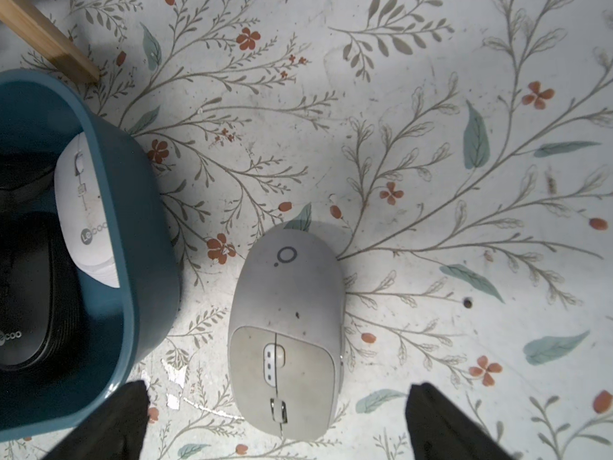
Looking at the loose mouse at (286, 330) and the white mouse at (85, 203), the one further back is the white mouse.
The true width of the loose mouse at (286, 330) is 60 mm.
